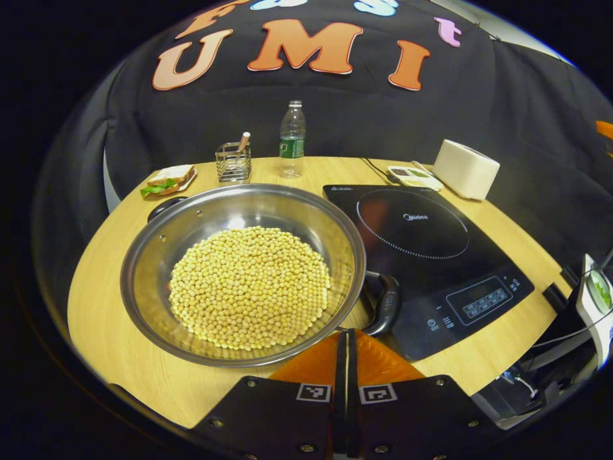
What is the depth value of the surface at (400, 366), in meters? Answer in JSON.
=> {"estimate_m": 0.072}
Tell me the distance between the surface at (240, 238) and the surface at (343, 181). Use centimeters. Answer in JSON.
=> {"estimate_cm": 31.1}
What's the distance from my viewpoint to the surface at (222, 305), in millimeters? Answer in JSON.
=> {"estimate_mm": 194}
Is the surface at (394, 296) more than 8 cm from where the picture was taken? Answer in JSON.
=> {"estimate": true}
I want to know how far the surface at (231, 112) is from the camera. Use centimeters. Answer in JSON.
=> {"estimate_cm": 59.0}
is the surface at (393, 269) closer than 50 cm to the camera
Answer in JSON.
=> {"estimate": true}
